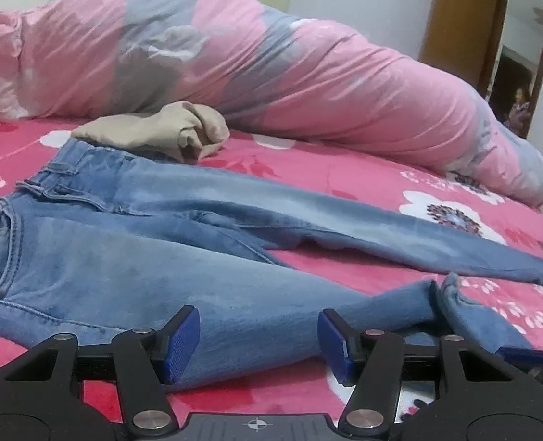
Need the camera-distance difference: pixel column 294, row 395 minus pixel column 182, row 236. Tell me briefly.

Just about -0.093 metres.

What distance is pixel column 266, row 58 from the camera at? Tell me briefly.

Roughly 0.642 metres from the viewpoint.

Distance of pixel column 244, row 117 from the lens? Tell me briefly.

The camera is 0.719 metres from pixel column 244, row 117.

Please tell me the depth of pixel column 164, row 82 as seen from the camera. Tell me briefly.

0.602 metres or so.

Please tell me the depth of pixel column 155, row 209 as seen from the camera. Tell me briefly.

0.321 metres or so.

